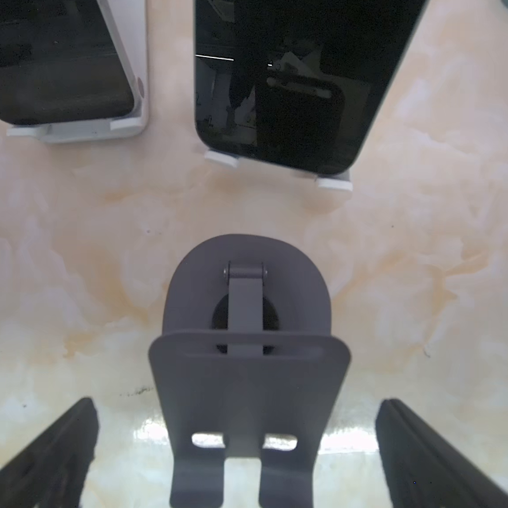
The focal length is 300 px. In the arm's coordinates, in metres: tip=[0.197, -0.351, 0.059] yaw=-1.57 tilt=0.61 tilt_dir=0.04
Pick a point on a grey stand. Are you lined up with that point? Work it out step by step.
Grey stand: at (248, 360)
Going straight down, the gripper lands at: (233, 410)
Error right in the image ≈ 0.005 m
Error up in the image ≈ 0.019 m
Image right, in the arm's axes = (cos(yaw), sin(yaw)) = (cos(-1.57), sin(-1.57)) = (0.001, -1.000)
Image up, in the arm's axes = (-sin(yaw), cos(yaw)) = (1.000, 0.001)
Move = error right × image right + error up × image up = 0.005 × (0.001, -1.000) + 0.019 × (1.000, 0.001) = (0.019, -0.005) m
Target = tip + move = (0.197, -0.351) + (0.019, -0.005) = (0.216, -0.356) m
Distance to move = √(0.019² + (-0.005)²) = 0.01965 m
Lined up (within 0.02 m)? 0.01965 < 0.02, so yes
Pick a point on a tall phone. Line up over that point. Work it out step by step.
Tall phone: at (301, 45)
Going straight down, the gripper lands at: (233, 410)
Error right in the image ≈ 0.024 m
Error up in the image ≈ 0.113 m
Image right, in the arm's axes = (cos(yaw), sin(yaw)) = (cos(-1.57), sin(-1.57)) = (0.001, -1.000)
Image up, in the arm's axes = (-sin(yaw), cos(yaw)) = (1.000, 0.001)
Move = error right × image right + error up × image up = 0.024 × (0.001, -1.000) + 0.113 × (1.000, 0.001) = (0.113, -0.024) m
Target = tip + move = (0.197, -0.351) + (0.113, -0.024) = (0.310, -0.375) m
Distance to move = √(0.113² + (-0.024)²) = 0.116 m
Lined up to begin with (within 0.02 m)? 0.116 ≥ 0.02, so no
